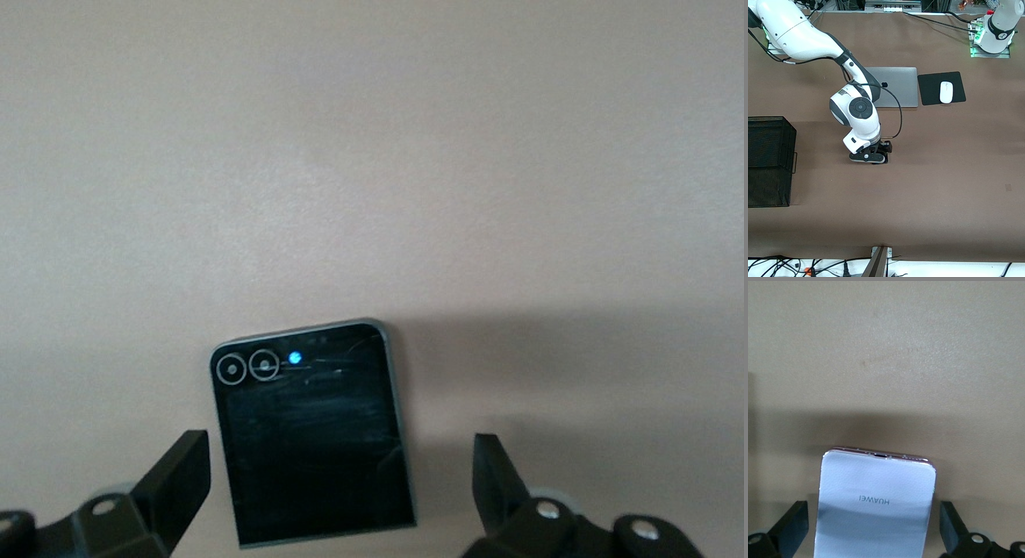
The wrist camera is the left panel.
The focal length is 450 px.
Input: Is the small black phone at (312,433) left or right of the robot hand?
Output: Left.
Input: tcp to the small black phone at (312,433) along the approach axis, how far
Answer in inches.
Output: Approximately 0.6 inches.
